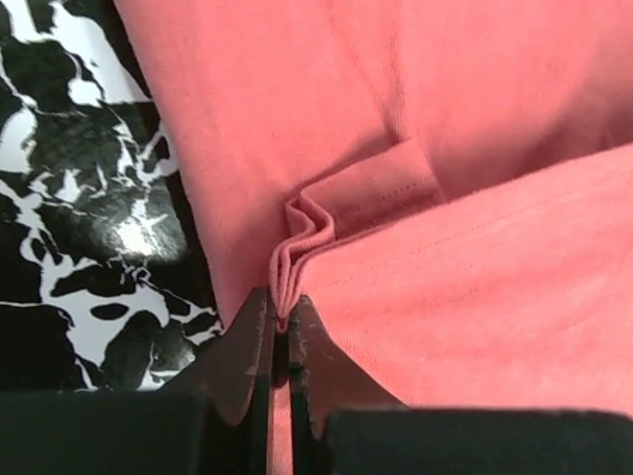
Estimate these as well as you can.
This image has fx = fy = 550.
Distance of the spot at (551, 365) from the lens? -> 0.217 m.
Please compute the straight-line distance between the spot at (254, 360) and the spot at (547, 181). -> 0.139 m.
Pick the nearer of the spot at (433, 460) and the spot at (254, 360). -> The spot at (433, 460).
Which has more distance from the camera: the spot at (547, 181) or the spot at (570, 430)? -> The spot at (547, 181).
Depth to the spot at (90, 430), please. -> 0.032 m.
What depth does the camera see the spot at (248, 226) at? -> 0.161 m.
